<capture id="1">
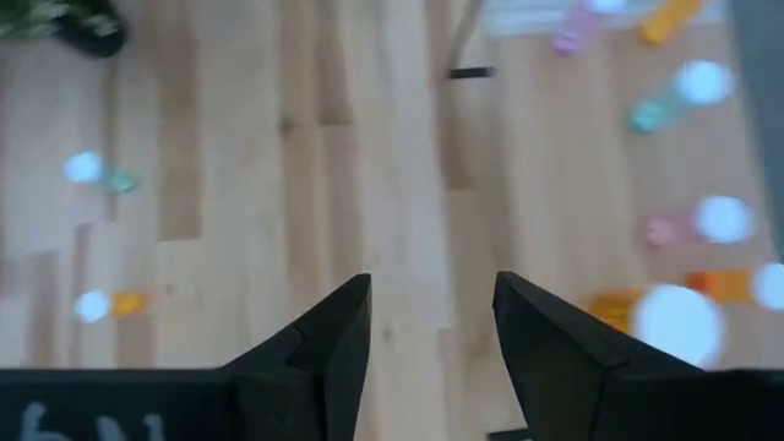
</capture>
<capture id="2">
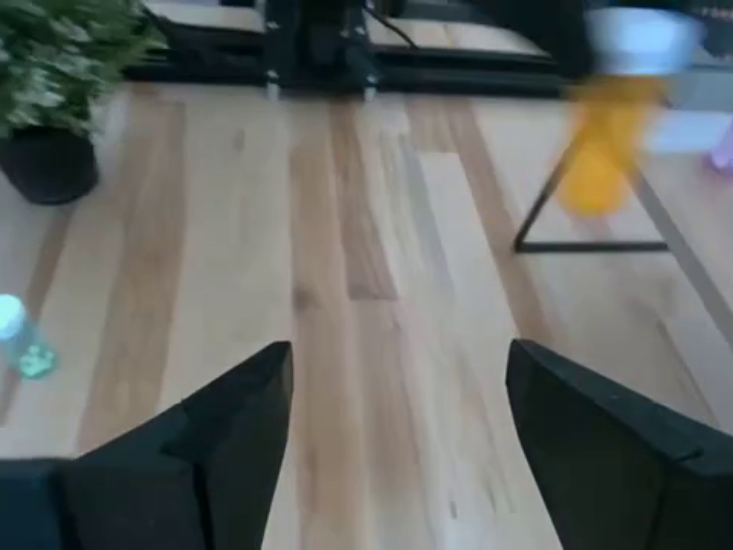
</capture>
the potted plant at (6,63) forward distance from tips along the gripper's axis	21.2 centimetres
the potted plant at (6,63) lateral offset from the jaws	21.3 centimetres left
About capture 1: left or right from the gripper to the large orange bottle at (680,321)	right
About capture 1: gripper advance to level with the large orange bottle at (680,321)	8.6 centimetres
